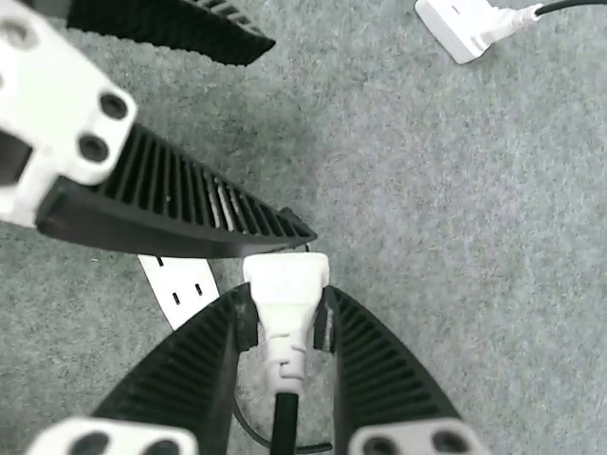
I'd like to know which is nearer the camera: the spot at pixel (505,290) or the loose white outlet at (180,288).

loose white outlet at (180,288)

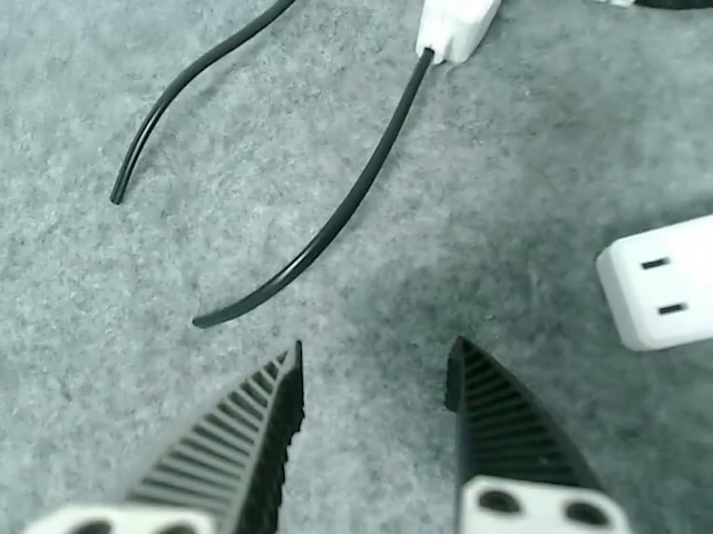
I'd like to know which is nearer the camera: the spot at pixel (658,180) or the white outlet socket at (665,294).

white outlet socket at (665,294)

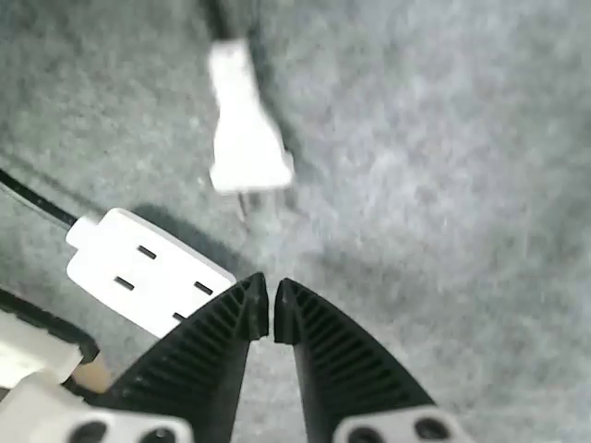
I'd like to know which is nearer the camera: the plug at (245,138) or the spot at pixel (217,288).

plug at (245,138)

